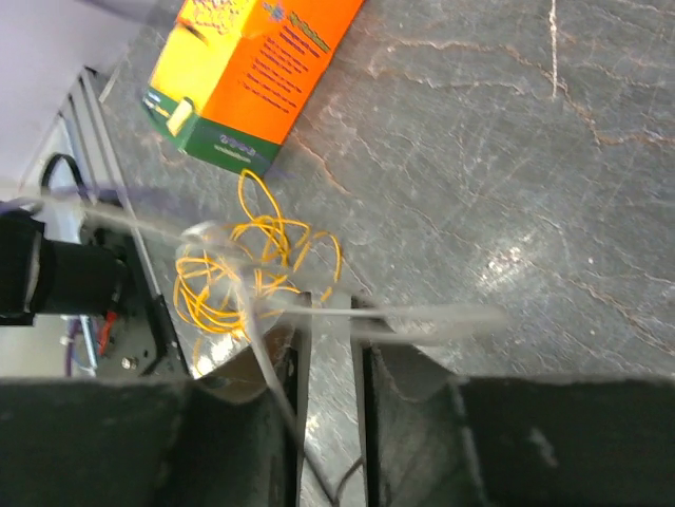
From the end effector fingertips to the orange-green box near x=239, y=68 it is 15.7 cm.
